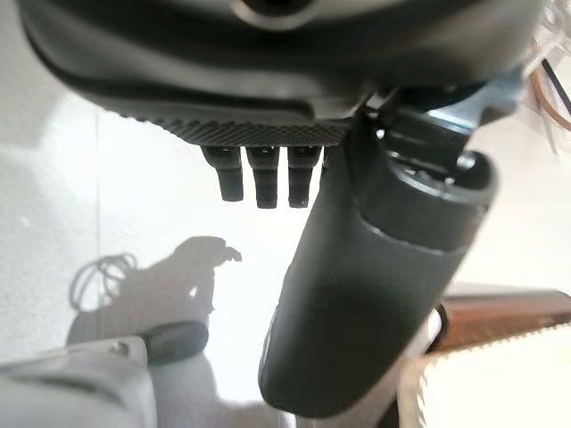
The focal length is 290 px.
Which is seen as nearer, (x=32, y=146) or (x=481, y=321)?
(x=481, y=321)

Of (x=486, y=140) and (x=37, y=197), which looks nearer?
(x=37, y=197)

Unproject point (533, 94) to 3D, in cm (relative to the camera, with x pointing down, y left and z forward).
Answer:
(-52.0, -107.7, 127.8)

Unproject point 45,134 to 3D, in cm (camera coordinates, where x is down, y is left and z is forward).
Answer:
(-15.1, 49.0, 57.2)

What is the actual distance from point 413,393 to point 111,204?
0.59 m

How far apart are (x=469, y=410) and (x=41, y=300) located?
2.089 ft

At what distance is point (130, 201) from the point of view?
0.59 m

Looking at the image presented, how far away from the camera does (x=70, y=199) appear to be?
0.55 meters

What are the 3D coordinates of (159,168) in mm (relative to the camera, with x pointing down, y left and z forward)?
(-92, 289, 627)

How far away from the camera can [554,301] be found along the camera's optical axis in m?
0.33

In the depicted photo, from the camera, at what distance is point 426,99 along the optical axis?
5.6 centimetres

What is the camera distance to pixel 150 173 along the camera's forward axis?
618 millimetres

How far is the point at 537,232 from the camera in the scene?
3.218 feet

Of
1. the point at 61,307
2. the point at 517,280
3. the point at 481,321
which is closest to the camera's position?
the point at 481,321

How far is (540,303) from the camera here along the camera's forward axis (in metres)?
0.33

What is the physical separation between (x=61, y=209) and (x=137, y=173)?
0.15 metres

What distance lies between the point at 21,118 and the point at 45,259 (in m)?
0.29

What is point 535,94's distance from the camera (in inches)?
50.41

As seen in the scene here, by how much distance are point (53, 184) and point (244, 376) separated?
1.694ft

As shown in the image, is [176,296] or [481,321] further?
[176,296]

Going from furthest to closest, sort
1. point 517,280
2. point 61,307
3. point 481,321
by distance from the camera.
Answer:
point 517,280
point 61,307
point 481,321

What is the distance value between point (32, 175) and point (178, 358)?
17.26 inches

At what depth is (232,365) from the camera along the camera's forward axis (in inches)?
21.76
